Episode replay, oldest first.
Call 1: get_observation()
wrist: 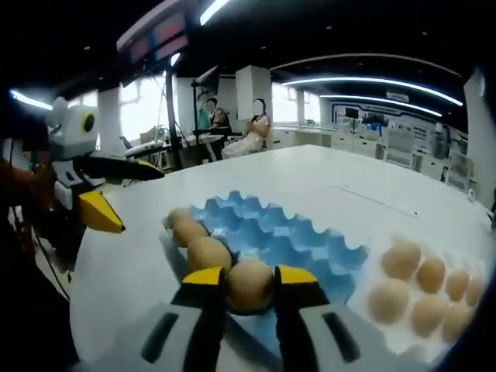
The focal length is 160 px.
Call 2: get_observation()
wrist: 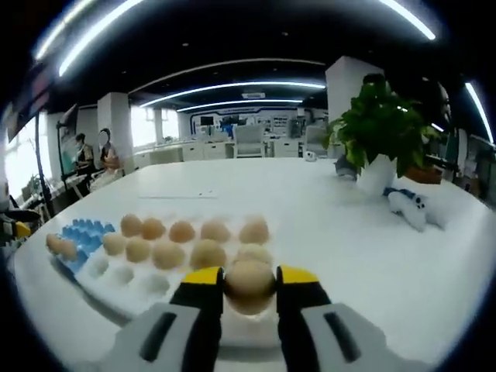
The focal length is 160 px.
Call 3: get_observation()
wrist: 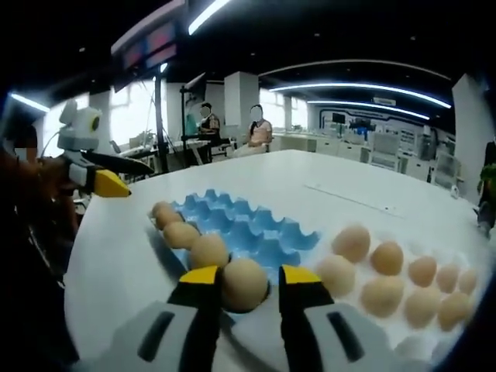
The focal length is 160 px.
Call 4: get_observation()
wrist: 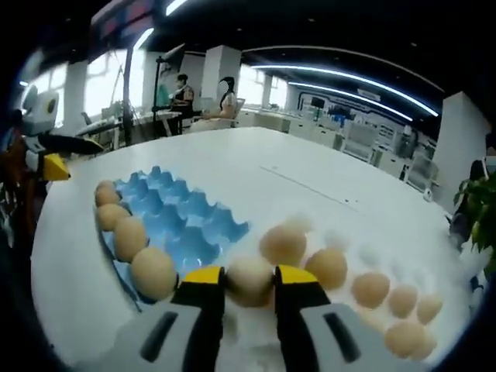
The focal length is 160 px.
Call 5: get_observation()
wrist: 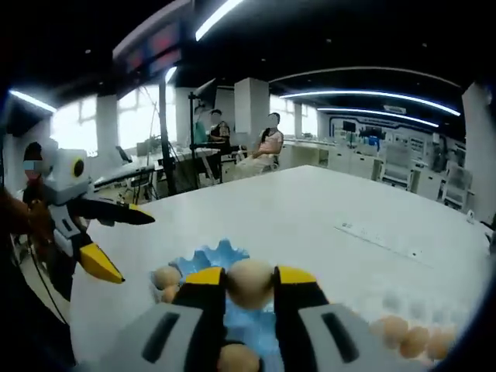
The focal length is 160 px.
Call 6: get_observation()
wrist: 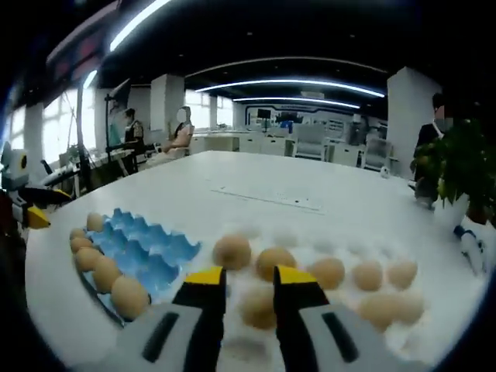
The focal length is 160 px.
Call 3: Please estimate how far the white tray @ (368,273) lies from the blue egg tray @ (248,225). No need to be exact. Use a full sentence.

The blue egg tray @ (248,225) lies at a distance from the white tray @ (368,273) of about 15 cm.

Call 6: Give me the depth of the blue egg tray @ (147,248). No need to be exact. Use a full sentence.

Measured from the camera, the blue egg tray @ (147,248) is 17 cm away.

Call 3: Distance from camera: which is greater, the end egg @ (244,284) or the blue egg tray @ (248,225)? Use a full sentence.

Of the end egg @ (244,284) and the blue egg tray @ (248,225), the one farther from the camera is the blue egg tray.

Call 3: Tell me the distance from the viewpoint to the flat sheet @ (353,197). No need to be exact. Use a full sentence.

Looking through the camera, the flat sheet @ (353,197) is about 34 cm away.

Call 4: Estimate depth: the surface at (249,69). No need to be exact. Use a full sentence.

From the lens, the surface at (249,69) is about 450 cm away.

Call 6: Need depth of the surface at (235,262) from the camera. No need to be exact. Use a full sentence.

The depth at the surface at (235,262) is 15 cm.

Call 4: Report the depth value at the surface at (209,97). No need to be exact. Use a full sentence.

The distance between the lens and the surface at (209,97) is 360 cm.

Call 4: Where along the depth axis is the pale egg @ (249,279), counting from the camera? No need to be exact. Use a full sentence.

The distance from the camera to the pale egg @ (249,279) comes out to 10 cm.

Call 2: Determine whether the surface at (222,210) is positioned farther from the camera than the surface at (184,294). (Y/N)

Y

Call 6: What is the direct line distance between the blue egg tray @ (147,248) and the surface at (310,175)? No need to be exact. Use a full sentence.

The distance separating the blue egg tray @ (147,248) and the surface at (310,175) is roughly 56 cm.

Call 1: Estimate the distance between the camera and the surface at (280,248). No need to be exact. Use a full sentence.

The surface at (280,248) lies at roughly 16 cm from the camera.

